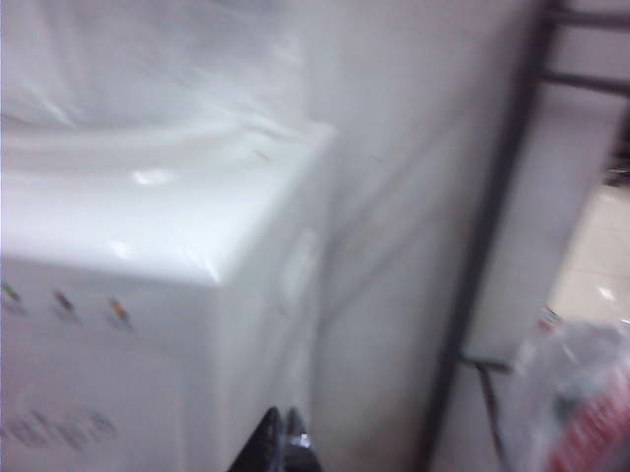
Query: Which one is less deep in the scene, the point at [575, 29] or the point at [222, 315]?
Result: It looks like the point at [222, 315] is nearer.
Query: Please verify whether the lens is less than 93 centimetres from the point at [585, 103]. Write 1 for yes and 0 for no.
Result: 1
Query: How big is the depth gap between the point at [315, 80] and the point at [217, 132]?
Result: 14.6 centimetres farther.
Query: Which of the point at [427, 430] and the point at [293, 335] is at the greater distance from the camera?
Result: The farther one is the point at [427, 430].
